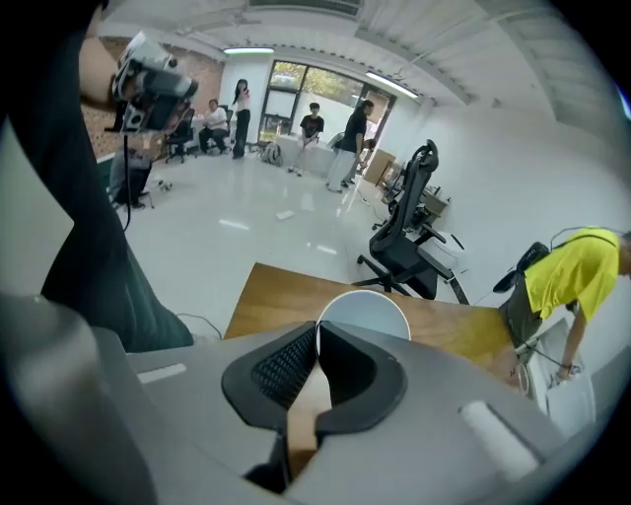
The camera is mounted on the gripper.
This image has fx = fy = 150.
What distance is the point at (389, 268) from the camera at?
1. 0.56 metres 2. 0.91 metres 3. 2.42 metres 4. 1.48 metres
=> 2.
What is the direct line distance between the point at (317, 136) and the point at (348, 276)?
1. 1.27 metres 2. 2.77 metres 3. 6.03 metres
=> 2.
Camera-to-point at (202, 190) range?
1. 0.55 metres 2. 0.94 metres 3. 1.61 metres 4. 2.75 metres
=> 3.
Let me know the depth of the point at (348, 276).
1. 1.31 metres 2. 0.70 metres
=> 1.
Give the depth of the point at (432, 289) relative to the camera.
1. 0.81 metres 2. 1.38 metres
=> 1.
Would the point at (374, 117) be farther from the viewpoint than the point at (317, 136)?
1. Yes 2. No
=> 1.
